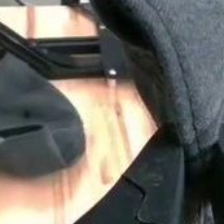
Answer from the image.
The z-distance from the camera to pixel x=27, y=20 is 71.4 cm.
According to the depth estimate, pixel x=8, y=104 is 56.0 cm from the camera.
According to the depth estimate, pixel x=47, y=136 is 46.3 cm from the camera.
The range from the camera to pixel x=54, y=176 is 51.8 cm.
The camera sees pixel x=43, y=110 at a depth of 55.9 cm.
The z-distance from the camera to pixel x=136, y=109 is 59.3 cm.
